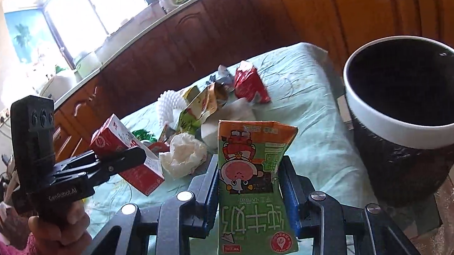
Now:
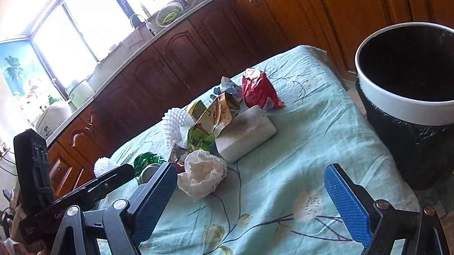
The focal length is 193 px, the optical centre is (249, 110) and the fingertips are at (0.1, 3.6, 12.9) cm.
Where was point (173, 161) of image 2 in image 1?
[162, 141]
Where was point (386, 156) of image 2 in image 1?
[354, 168]
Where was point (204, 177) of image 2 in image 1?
[184, 159]
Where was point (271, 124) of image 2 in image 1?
[254, 118]
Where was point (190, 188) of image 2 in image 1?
[171, 168]
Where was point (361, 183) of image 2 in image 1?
[321, 189]
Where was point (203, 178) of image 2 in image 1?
[183, 160]
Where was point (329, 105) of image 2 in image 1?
[311, 108]
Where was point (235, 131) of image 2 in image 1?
[219, 120]
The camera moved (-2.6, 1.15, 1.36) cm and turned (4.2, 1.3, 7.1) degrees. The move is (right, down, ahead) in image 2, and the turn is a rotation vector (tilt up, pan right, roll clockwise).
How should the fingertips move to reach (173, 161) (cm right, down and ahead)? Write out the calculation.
Match in image 1: (162, 141)
Lens distortion: too large to triangulate
Depth by eye ≈ 28.5 cm
Right of the camera ≈ -12.1 cm
Down from the camera ≈ 8.3 cm
From the fingertips = (right, down, depth) − fingertips = (-12.1, 8.3, 28.5) − (0.1, 3.6, 12.9) = (-12.2, 4.7, 15.6) cm
If I closed now, would that point be between the fingertips? no
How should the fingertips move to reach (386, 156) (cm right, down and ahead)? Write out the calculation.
Match in image 1: (354, 168)
Lens distortion: too large to triangulate
Depth by eye ≈ 14.8 cm
Right of the camera ≈ 13.3 cm
Down from the camera ≈ 4.5 cm
From the fingertips = (right, down, depth) − fingertips = (13.3, 4.5, 14.8) − (0.1, 3.6, 12.9) = (13.2, 0.9, 1.9) cm
If I closed now, would that point be between the fingertips? no
